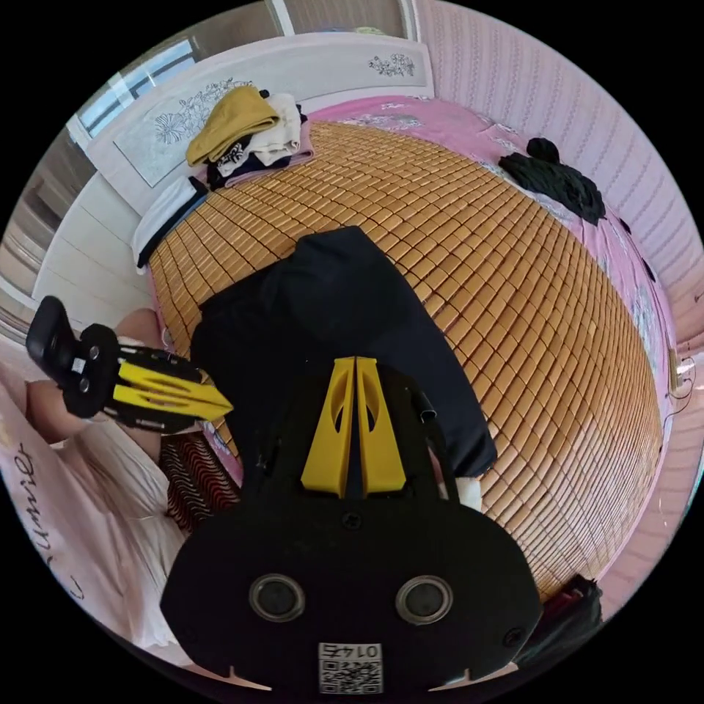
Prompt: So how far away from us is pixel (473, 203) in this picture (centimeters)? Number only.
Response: 31.0

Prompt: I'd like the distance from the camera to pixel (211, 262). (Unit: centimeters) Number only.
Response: 32.7

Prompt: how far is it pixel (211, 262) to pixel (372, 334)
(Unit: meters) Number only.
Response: 0.353

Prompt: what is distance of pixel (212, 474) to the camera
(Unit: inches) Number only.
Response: 15.9

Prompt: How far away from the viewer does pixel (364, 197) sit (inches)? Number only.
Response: 12.8

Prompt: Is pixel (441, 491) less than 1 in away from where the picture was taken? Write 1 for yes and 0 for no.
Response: 0

